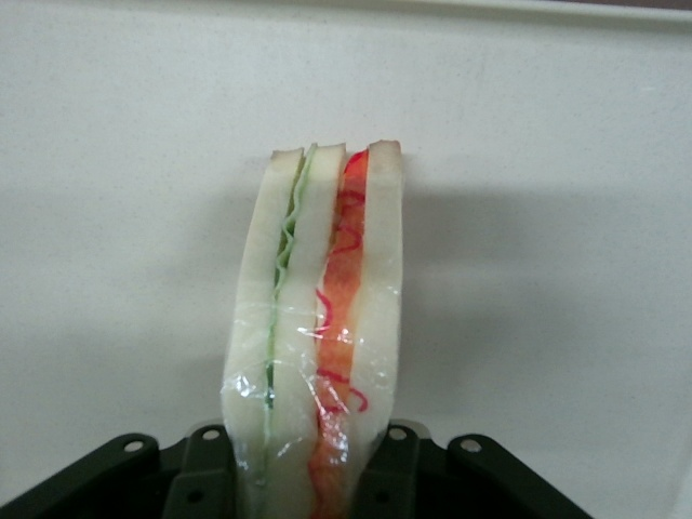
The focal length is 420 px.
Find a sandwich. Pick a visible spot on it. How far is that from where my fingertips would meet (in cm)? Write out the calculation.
Where the fingertips would meet: pixel (317, 399), depth ≈ 16.3 cm
Sandwich: pixel (314, 336), depth ≈ 11.0 cm
Forward = object depth - fingertip depth = 11.0 - 16.3 = -5.3 cm
Right of the fingertips ≈ 0.3 cm
Down from the fingertips ≈ -3.4 cm
Distance = √(forward² + right² + down²) = √((-5.3)² + 0.3² + (-3.4)²) = 6.3 cm
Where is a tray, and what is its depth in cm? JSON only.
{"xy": [540, 216], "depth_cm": 17.5}
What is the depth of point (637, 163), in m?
0.169
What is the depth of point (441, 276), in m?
0.182
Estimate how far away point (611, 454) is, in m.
0.211
